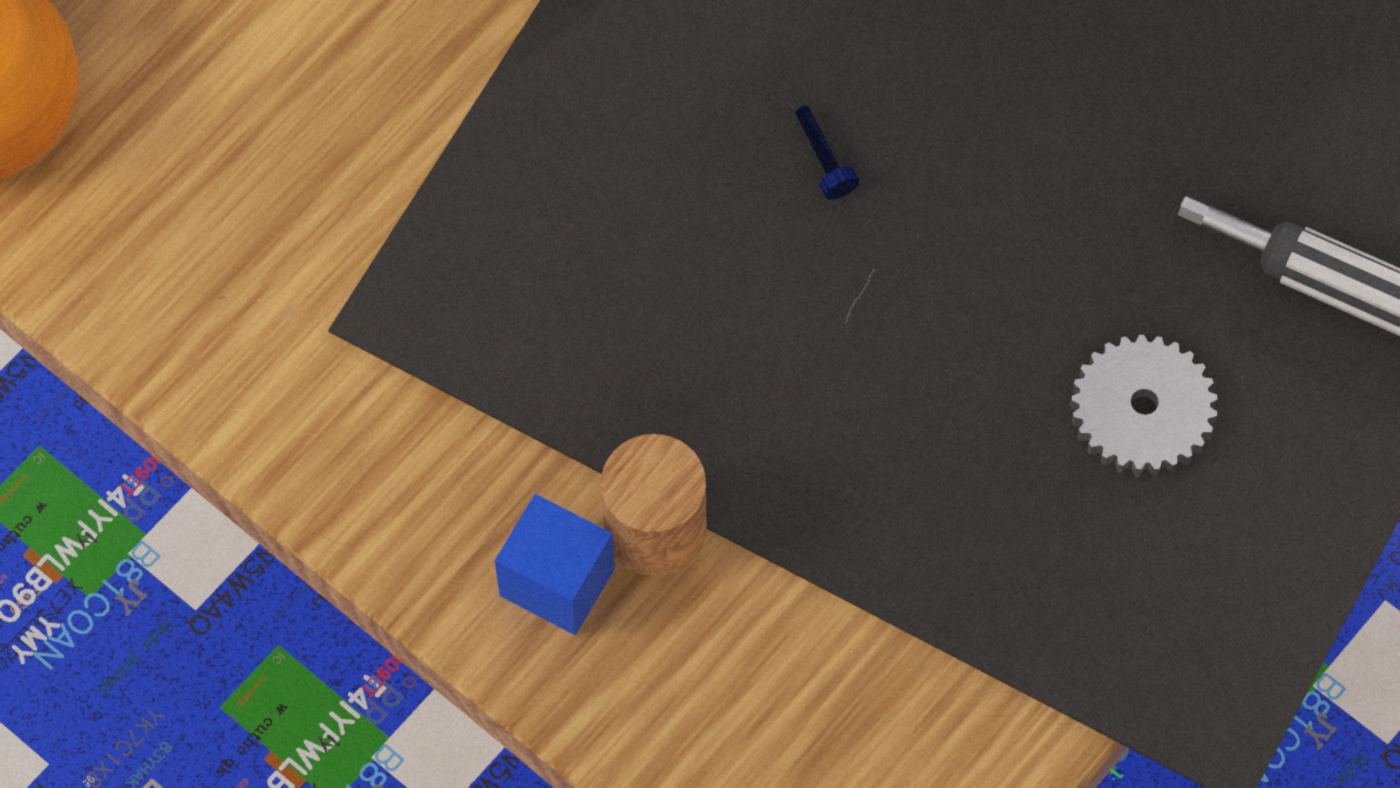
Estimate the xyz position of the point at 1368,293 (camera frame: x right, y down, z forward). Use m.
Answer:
(0.245, -0.037, 1.591)

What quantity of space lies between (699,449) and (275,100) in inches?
8.51

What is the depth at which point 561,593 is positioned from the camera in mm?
1533

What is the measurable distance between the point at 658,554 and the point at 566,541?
3.5 cm

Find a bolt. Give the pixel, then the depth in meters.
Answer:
(835, 175), 1.618 meters

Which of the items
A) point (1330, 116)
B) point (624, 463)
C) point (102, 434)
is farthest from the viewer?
point (102, 434)

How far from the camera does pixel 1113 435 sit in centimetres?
158.4

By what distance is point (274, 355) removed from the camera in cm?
160.9

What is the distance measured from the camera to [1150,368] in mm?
1594

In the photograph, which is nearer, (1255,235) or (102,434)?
(1255,235)

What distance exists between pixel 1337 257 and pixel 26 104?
48.3cm

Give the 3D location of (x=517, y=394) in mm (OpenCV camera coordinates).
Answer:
(-67, 0, 1600)

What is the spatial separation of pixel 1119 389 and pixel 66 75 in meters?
0.404

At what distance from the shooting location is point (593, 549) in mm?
1539

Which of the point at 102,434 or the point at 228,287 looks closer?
the point at 228,287

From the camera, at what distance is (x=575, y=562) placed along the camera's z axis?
1.537 m

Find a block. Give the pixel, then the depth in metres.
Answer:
(555, 564), 1.537 metres

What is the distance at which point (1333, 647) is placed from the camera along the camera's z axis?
220.2 centimetres

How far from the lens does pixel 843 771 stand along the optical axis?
154.6 cm
